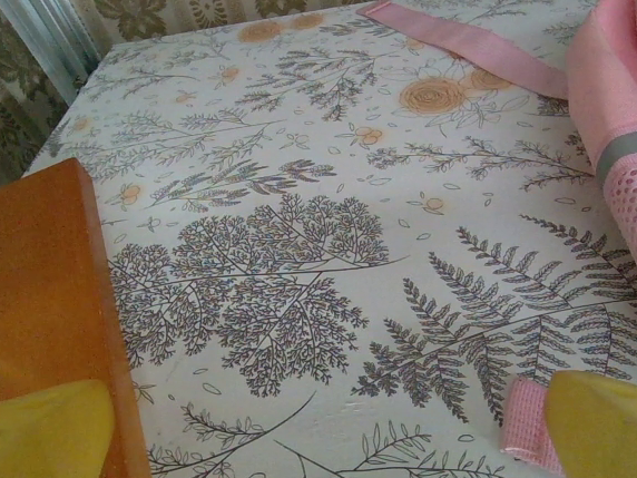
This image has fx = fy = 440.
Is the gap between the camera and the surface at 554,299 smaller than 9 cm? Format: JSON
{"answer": false}
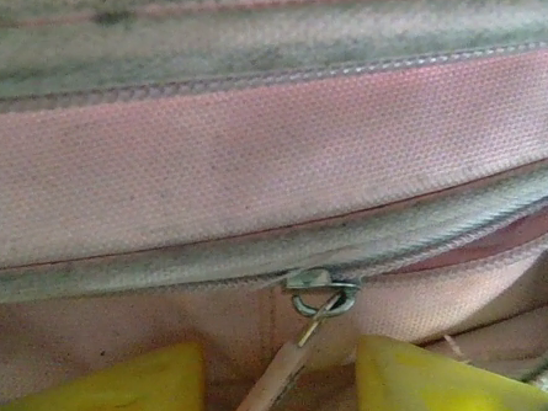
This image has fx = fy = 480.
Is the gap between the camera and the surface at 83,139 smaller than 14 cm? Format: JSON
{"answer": true}
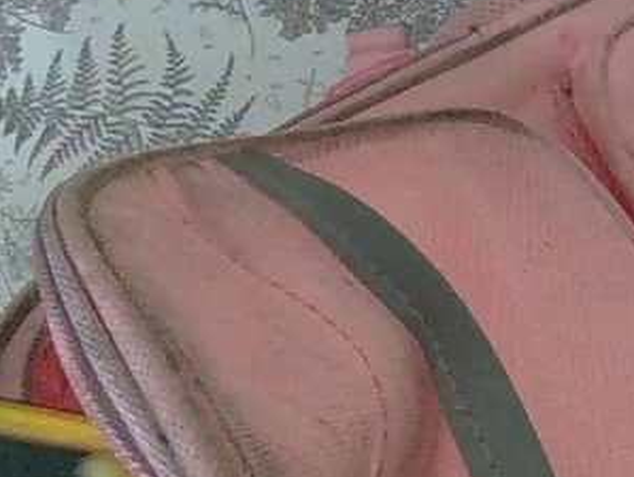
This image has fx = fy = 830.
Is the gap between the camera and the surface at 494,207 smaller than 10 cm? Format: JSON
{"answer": false}
